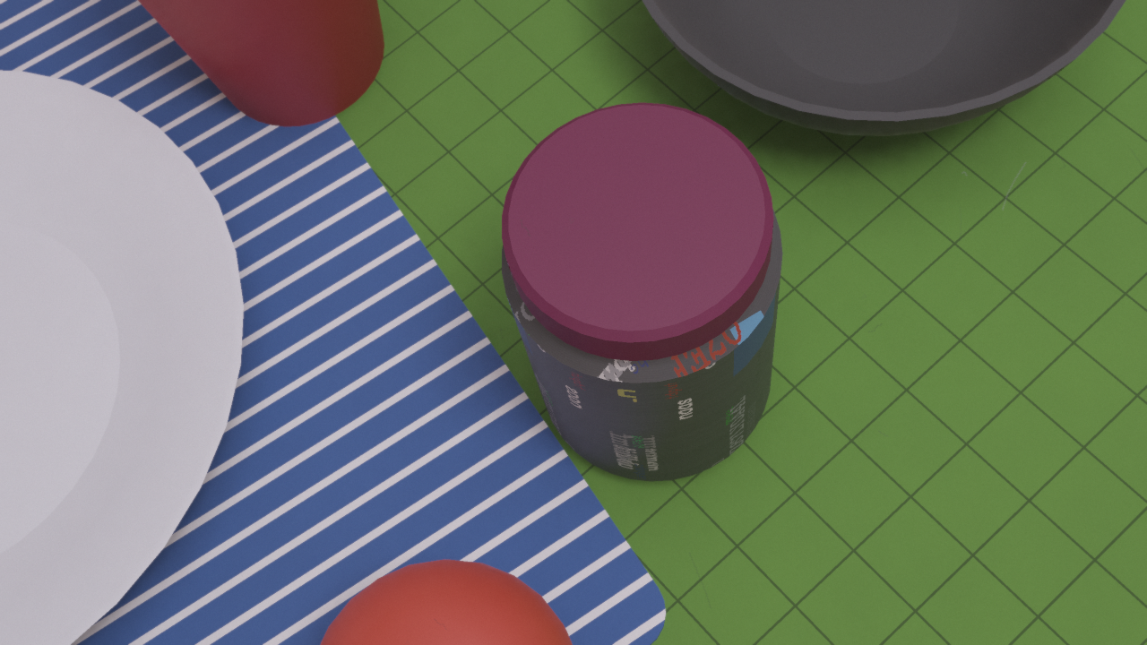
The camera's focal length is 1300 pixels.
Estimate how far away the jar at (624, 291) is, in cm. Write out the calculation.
Real size ≈ 6.7 cm
Endpoints: (505, 291), (779, 291)
Size in the image = 779 - 505 = 274 px
Distance = focal length · real size / size in the image = 1300 · 6.7 / 274 = 31.8 cm
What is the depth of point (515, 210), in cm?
30.9
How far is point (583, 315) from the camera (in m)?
0.30
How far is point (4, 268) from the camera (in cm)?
43.6
